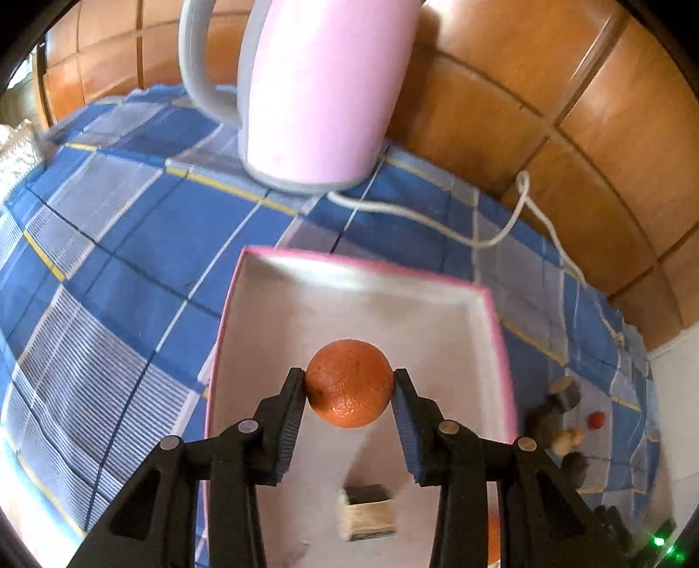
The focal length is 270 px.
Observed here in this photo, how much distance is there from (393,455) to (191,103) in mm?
512

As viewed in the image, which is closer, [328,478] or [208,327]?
[328,478]

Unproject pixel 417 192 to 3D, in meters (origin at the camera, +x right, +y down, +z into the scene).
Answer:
(0.079, -0.125, 0.276)

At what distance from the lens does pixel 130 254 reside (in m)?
0.161

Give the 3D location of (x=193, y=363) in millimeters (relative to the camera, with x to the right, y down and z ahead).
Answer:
(-94, 36, 143)

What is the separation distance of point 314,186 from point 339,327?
0.130m

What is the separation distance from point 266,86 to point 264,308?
6.54 inches

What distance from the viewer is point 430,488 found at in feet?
0.457

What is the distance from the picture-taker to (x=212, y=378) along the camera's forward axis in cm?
11.6

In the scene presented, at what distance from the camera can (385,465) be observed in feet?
0.464

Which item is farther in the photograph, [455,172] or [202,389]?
[455,172]

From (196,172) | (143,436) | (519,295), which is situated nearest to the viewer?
(143,436)

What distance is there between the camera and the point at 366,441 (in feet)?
0.480

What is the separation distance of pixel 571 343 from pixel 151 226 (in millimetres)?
483

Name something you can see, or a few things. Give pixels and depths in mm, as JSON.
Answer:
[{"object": "pink electric kettle", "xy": [326, 88], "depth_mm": 146}, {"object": "shallow pink-rimmed box", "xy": [441, 289], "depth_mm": 190}]

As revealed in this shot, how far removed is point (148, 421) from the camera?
0.383ft

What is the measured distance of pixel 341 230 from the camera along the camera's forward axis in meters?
0.219

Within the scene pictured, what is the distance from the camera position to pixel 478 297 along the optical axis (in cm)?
19.3
